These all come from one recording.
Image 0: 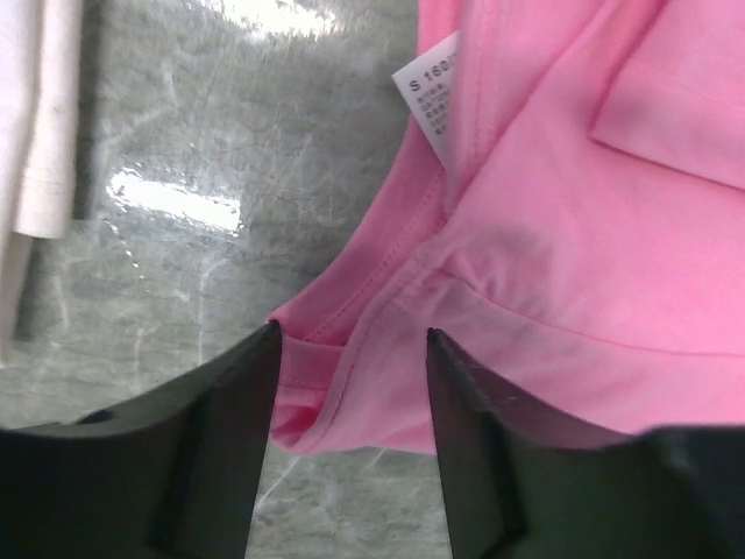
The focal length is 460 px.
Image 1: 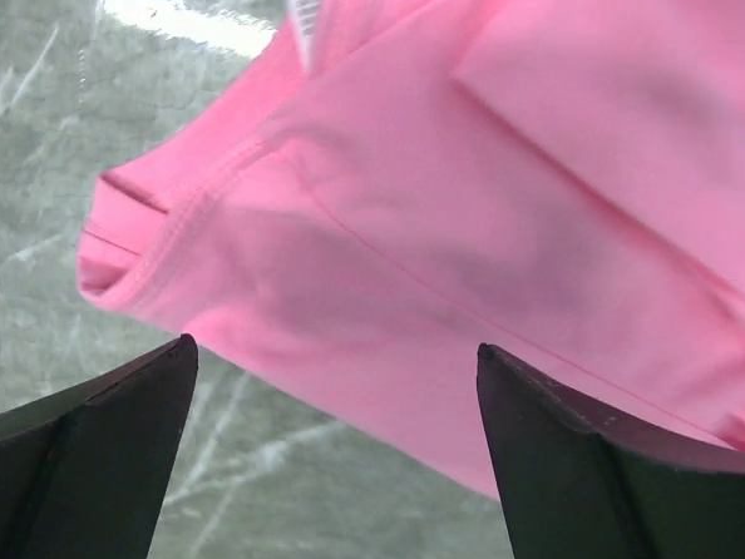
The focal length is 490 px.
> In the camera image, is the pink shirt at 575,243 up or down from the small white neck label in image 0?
Down
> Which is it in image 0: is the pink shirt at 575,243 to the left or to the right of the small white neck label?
Right
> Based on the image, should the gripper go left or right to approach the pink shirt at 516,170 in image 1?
Right
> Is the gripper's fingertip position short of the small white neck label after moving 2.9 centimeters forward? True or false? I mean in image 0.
True
